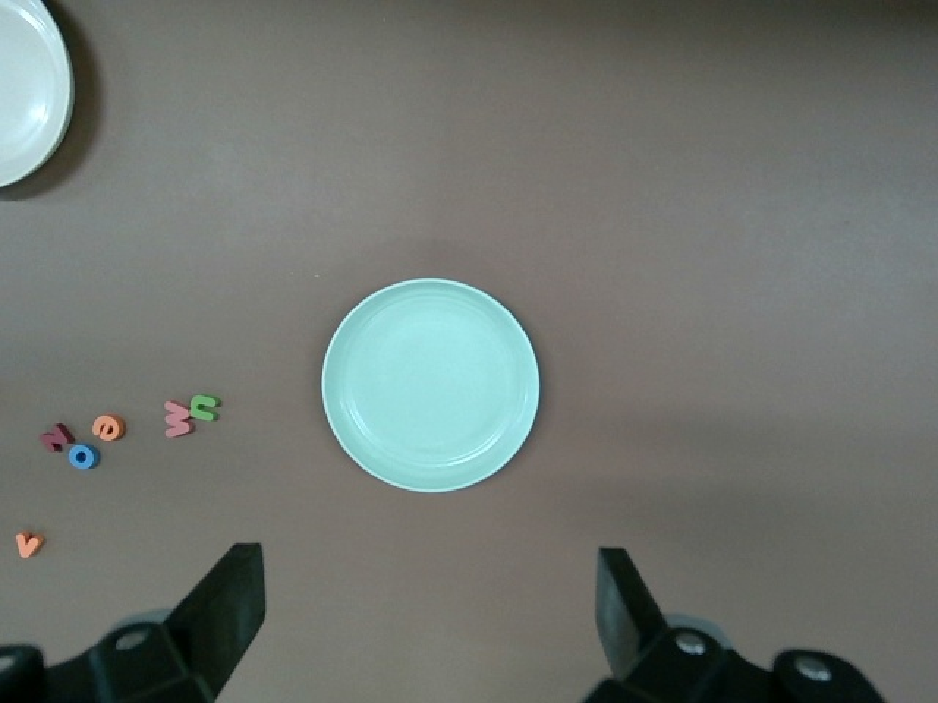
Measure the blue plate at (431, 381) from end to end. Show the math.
Actual span ≈ 19.7 cm
Opposite edges: (323, 385), (538, 385)
Span in pixels = 538 − 323 = 215 px
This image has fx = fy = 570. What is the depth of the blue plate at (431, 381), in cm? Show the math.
Depth = focal length × actual span / span in pixels = 570 × 19.7 / 215 = 52.2 cm
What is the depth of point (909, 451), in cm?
53.4
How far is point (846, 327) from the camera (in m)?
0.521
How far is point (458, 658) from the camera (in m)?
0.580
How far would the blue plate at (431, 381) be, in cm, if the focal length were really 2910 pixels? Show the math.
Depth = focal length × actual span / span in pixels = 2910 × 19.7 / 215 = 266.6 cm
